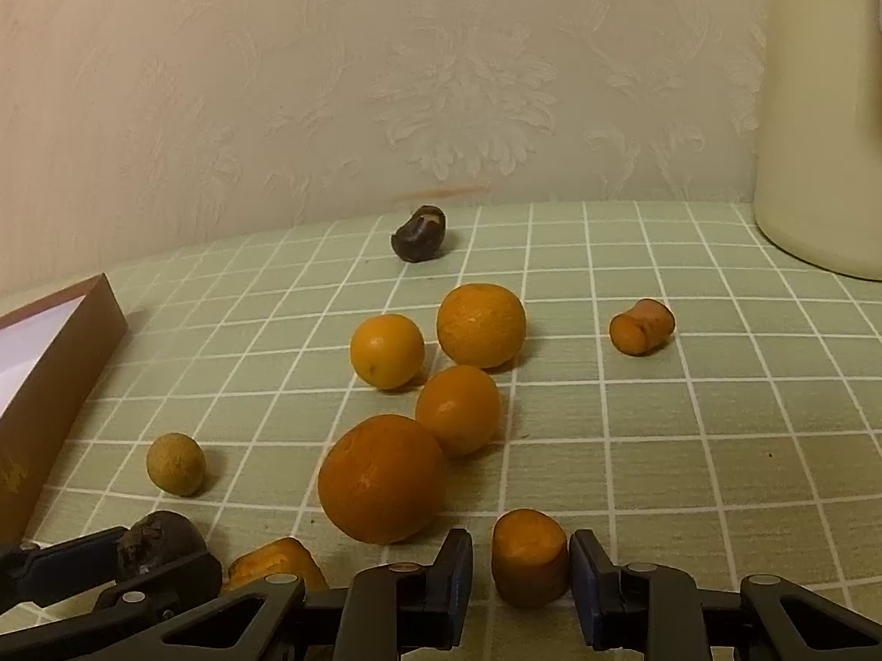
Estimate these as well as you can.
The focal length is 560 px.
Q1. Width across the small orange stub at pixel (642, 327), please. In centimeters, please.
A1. 3.0 centimeters

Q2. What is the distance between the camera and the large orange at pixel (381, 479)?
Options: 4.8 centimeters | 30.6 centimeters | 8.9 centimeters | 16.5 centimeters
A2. 16.5 centimeters

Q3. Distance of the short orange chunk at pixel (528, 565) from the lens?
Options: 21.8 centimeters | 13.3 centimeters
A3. 13.3 centimeters

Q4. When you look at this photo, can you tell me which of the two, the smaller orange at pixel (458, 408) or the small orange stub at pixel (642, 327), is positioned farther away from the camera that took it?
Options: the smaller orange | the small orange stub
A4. the small orange stub

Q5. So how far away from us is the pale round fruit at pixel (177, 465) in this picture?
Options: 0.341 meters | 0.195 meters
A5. 0.195 meters

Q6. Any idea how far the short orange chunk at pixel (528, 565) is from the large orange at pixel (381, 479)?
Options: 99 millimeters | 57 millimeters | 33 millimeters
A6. 57 millimeters

